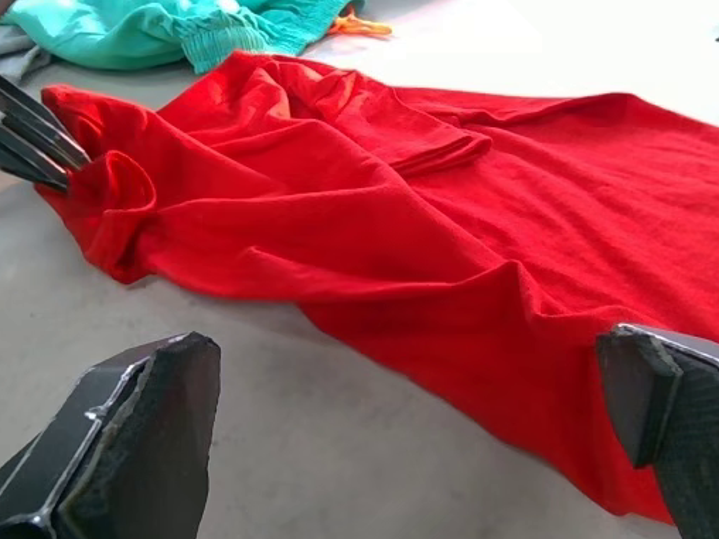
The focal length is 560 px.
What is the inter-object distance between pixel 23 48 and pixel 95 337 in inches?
15.46

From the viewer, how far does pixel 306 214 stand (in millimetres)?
208

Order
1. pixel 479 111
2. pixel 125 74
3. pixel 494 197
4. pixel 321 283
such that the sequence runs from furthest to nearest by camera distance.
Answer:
pixel 125 74 → pixel 479 111 → pixel 494 197 → pixel 321 283

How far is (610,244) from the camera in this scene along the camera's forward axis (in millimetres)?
213

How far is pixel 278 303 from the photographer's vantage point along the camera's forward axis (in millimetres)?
207

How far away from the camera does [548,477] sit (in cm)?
14.8

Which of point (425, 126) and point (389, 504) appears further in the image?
point (425, 126)

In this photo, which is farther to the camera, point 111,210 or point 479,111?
point 479,111

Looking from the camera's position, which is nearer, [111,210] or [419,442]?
[419,442]

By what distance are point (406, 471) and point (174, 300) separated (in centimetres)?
11.5

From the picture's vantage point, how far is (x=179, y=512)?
0.075m

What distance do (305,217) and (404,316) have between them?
57 millimetres

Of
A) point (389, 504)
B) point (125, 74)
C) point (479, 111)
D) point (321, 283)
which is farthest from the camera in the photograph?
point (125, 74)

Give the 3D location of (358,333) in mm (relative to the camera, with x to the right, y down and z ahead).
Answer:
(0, 22, 188)

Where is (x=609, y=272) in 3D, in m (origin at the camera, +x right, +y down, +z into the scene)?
(0.092, 0.001, 0.203)

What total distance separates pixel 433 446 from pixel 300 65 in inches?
11.11

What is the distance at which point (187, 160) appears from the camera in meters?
0.264

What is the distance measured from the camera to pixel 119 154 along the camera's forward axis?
0.815ft

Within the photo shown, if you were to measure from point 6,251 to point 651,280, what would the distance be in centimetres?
26.9

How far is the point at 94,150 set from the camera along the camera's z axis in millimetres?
275

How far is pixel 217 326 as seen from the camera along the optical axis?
203 millimetres

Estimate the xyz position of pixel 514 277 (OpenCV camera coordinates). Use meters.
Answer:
(0.043, 0.002, 0.153)

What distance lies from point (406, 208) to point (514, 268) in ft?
0.181
